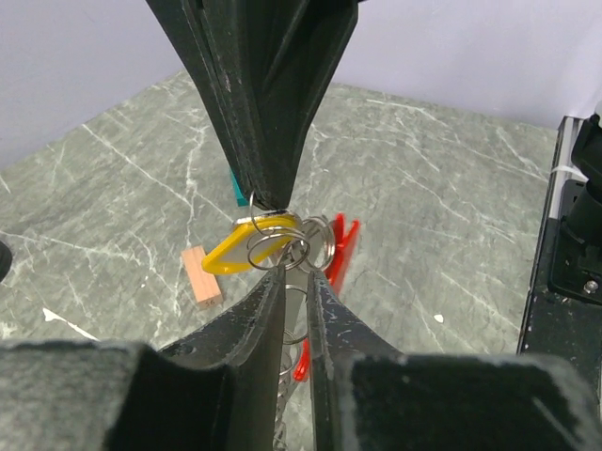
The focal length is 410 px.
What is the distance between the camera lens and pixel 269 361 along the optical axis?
10.1 cm

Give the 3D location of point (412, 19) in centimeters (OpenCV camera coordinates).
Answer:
(18.6, -34.3, 66.6)

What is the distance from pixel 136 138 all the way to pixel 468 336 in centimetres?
55.7

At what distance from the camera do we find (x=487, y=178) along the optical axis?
544mm

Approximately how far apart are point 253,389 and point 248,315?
23mm

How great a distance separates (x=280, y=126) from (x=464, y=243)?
1.270 ft

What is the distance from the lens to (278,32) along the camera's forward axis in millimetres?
125

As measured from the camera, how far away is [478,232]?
0.470 m

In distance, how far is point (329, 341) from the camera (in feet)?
0.266

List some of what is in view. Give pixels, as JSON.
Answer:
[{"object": "keyring", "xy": [317, 241]}]

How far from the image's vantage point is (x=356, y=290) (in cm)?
41.8

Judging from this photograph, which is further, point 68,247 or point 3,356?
point 68,247

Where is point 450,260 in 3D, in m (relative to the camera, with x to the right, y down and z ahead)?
(0.165, 0.039, 0.442)

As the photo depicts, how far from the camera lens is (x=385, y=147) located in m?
0.609

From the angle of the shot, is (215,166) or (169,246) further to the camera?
(215,166)

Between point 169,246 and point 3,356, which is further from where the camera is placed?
point 169,246

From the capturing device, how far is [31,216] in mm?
525

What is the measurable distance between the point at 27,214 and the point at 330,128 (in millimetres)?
442
